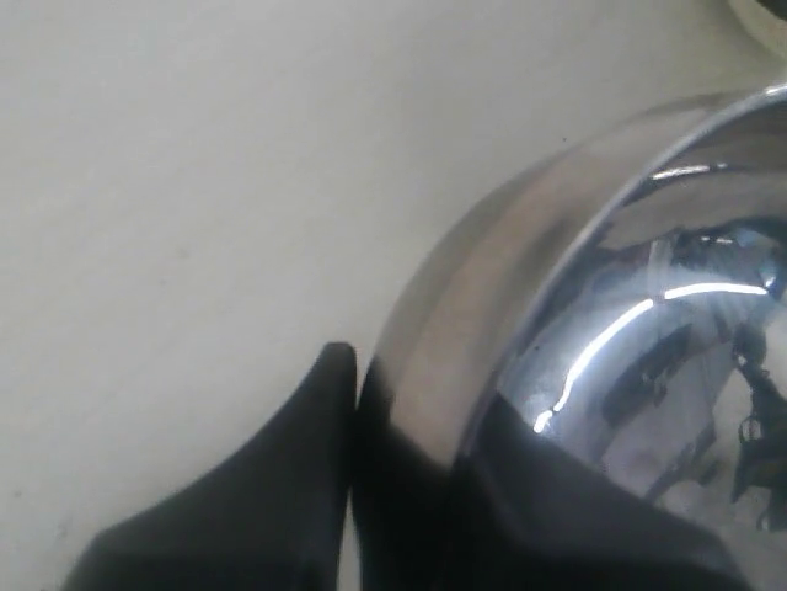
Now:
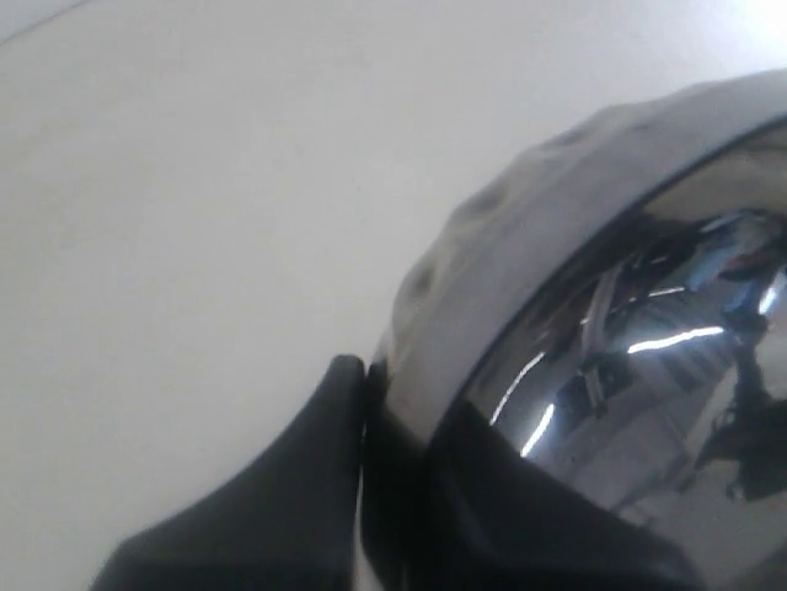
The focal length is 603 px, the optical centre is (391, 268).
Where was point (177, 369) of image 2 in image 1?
out of view
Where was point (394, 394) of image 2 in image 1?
on the gripper
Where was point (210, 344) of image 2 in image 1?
out of view
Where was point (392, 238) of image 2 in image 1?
out of view
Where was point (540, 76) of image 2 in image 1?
out of view
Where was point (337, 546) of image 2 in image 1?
on the gripper
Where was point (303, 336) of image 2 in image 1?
out of view
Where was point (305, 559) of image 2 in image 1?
on the gripper
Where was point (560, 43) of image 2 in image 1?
out of view
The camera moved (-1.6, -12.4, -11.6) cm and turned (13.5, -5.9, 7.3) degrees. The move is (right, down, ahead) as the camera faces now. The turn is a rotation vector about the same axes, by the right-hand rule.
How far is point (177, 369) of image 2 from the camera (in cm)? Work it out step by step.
Same point in image 1: out of view, so can't triangulate
Depth ≈ 29.3 cm
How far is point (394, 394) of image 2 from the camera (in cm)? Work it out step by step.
Same point in image 1: it moves with the camera, so can't triangulate
Depth ≈ 9.9 cm
